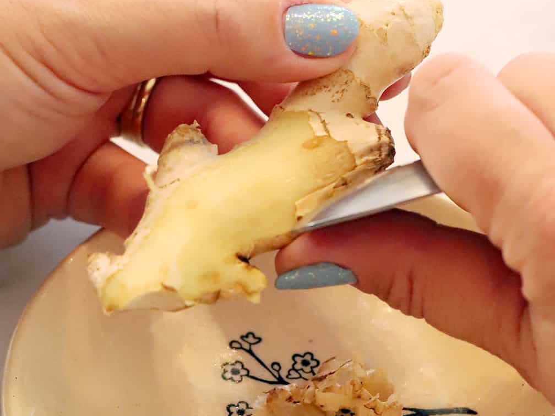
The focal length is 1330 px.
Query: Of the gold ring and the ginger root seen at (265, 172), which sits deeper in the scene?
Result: the gold ring
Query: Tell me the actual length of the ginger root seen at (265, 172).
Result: 9.6 centimetres
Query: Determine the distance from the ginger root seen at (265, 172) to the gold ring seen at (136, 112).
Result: 8.5 centimetres
